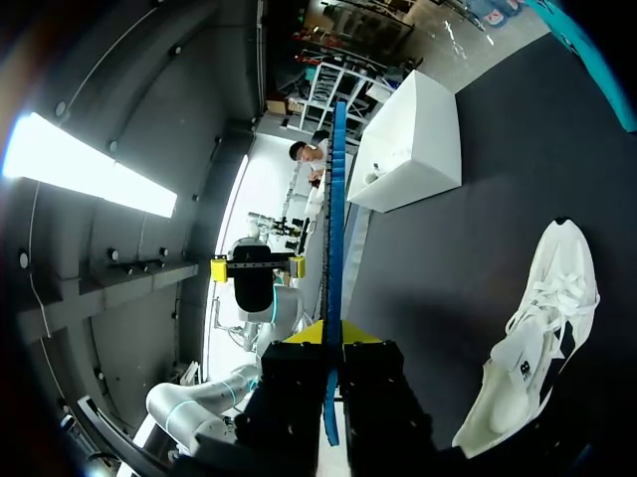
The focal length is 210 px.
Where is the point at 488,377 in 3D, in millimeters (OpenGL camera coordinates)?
(162, -138, -139)

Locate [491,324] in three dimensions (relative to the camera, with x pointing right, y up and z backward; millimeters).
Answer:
(243, -123, -237)

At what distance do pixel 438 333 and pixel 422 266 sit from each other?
0.164 m

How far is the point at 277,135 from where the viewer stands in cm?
446.6

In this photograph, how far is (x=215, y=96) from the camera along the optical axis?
3.075 meters

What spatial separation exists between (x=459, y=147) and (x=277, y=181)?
15.241 ft

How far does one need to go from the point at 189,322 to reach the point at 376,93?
6317 mm

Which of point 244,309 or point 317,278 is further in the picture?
point 317,278

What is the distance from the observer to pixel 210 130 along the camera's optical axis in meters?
3.561

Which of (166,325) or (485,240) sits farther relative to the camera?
(166,325)

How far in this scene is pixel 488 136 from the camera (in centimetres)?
29.8

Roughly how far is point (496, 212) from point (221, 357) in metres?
5.849

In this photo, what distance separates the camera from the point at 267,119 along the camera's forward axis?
438.7 cm

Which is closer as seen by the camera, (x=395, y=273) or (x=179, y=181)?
(x=395, y=273)

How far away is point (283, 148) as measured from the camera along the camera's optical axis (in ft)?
15.027

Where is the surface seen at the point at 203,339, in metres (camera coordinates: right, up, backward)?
(-3.256, -2.385, -4.124)

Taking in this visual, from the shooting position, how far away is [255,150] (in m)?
4.496

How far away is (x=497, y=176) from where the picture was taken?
279 millimetres

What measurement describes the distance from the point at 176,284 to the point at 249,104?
453.0 centimetres

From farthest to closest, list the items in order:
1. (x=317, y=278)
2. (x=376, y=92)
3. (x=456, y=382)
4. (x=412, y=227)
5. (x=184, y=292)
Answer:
(x=184, y=292), (x=376, y=92), (x=317, y=278), (x=412, y=227), (x=456, y=382)

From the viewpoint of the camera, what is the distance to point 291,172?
4.600 meters

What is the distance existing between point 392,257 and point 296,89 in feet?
12.106

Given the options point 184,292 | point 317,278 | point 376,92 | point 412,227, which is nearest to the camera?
point 412,227
